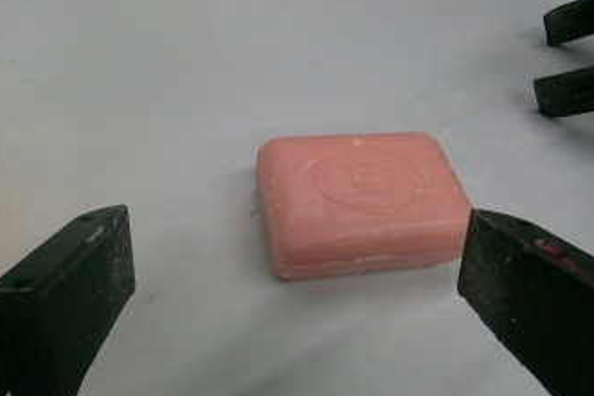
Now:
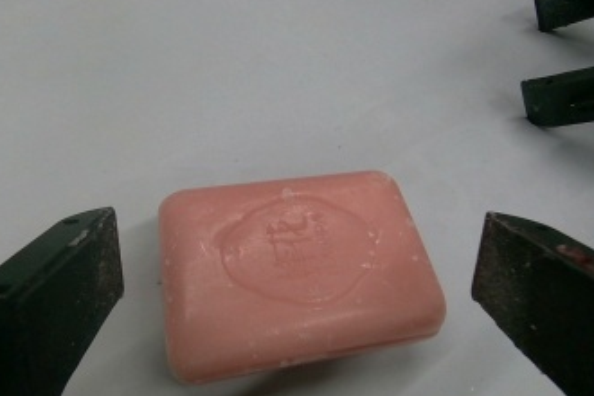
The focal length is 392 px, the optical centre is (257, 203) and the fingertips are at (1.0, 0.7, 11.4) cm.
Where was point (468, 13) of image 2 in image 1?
[487, 30]
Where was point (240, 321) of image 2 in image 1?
[330, 221]
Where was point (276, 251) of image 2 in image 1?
[353, 178]
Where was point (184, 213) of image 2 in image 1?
[283, 151]
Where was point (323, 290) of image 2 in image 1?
[388, 205]
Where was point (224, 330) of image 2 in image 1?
[319, 226]
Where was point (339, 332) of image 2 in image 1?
[401, 233]
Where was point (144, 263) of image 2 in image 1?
[240, 198]
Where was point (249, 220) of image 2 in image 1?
[331, 158]
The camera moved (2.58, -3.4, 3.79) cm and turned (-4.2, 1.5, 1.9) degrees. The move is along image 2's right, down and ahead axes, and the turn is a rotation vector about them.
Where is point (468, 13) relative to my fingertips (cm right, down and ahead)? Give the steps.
Same point in image 1: (487, 30)
Lens distortion: small
Without the rotation = (487, 30) rotated by (4.2, -1.5, -1.9) degrees = (475, -10)
Disparity in y = -10 - 13 = -23 px
Pixels from centre = -10 - 203 = -213 px
Depth = (focal length · move down - pixels from centre · move ahead) / disparity = (392 · (-3.4) - (-213) · 3.79) / (-23) = (-1332.8 - (-807.27)) / (-23) = -525.53 / (-23) = 22.8 cm
Right of the camera ≈ 12.5 cm
Down from the camera ≈ -11.2 cm
Offset = (right, down, depth) - fingertips = (12.5, -11.2, 22.8) - (1.0, 0.7, 11.4) = (11.5, -11.9, 11.4) cm
Between the fingers? no
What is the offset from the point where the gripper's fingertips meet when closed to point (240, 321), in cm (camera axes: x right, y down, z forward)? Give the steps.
Same point in image 1: (330, 221)
Lens distortion: small
Without the rotation = (330, 221) rotated by (4.2, -1.5, -1.9) degrees = (319, 190)
Disparity in y = 190 - 321 = -131 px
Pixels from centre = 190 - 203 = -13 px
Depth = (focal length · move down - pixels from centre · move ahead) / disparity = (392 · (-3.4) - (-13) · 3.79) / (-131) = (-1332.8 - (-49.27)) / (-131) = -1283.53 / (-131) = 9.8 cm
Right of the camera = (x - centre x) · depth / focal length = (240 - 257) · 9.8 / 392 = -0.4 cm
Down from the camera = (y - centre y) · depth / focal length = (321 - 203) · 9.8 / 392 = 3.0 cm
Offset = (right, down, depth) - fingertips = (-0.4, 3.0, 9.8) - (1.0, 0.7, 11.4) = (-1.4, 2.3, -1.6) cm
Between the fingers? maybe
